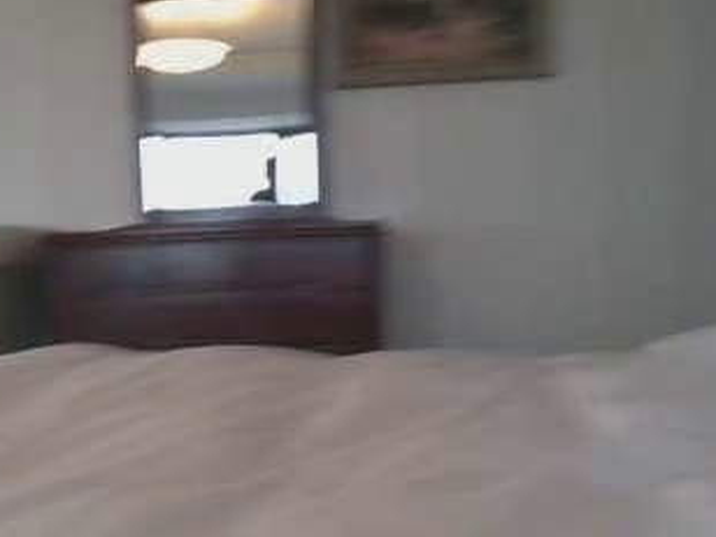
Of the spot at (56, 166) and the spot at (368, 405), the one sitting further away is the spot at (56, 166).
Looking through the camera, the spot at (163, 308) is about 3.05 m away.
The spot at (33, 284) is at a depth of 3.22 m.
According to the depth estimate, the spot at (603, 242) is 3.47 m from the camera.
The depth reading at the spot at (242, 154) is 3.50 m.
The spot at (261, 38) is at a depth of 3.48 m.
